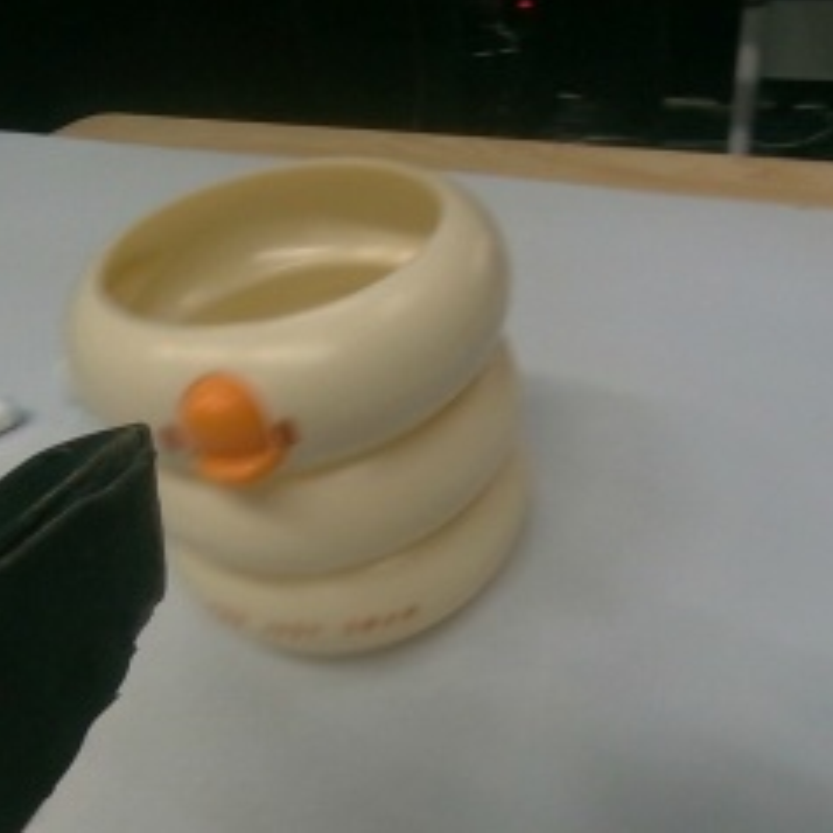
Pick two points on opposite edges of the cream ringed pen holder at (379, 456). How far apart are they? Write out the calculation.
Real span ≈ 12.7 cm
Edge pixels: (275, 169), (320, 653)
Span in the image = √((320 - 275)² + (653 - 169)²) = 486 px
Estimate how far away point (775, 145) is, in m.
1.757
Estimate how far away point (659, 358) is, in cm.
27.8
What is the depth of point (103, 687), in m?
0.074
